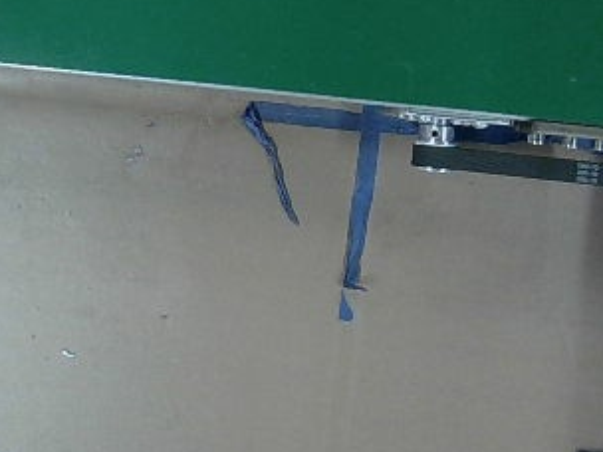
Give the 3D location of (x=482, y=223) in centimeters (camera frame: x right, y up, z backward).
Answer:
(9.2, 0.2, -47.9)

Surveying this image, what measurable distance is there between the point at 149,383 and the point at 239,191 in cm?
11.0

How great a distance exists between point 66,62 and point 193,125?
3.71 inches

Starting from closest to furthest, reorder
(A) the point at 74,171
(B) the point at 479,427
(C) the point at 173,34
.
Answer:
(C) the point at 173,34
(A) the point at 74,171
(B) the point at 479,427

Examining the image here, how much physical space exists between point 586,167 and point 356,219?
0.117 metres

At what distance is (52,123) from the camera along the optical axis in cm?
45.9

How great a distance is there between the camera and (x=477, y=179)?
1.563 ft

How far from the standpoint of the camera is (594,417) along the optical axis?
19.51 inches

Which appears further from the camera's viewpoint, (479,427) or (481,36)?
(479,427)

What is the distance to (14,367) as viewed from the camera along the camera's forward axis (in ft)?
1.552

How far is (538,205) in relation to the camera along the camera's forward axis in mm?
480

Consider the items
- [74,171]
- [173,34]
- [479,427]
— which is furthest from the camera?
[479,427]

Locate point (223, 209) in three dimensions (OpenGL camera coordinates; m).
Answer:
(-0.040, 0.009, -0.470)

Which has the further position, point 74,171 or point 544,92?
point 74,171

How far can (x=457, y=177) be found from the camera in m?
0.476

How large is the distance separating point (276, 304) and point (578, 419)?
0.544 ft

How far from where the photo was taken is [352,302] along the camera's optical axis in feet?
1.575

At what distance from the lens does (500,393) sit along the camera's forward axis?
49.1 cm

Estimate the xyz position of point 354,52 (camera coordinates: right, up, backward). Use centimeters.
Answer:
(2.3, 7.5, -39.2)

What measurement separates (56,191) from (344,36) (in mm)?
173

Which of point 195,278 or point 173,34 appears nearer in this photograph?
point 173,34

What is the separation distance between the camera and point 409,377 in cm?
48.7

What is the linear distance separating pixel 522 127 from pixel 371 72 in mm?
69
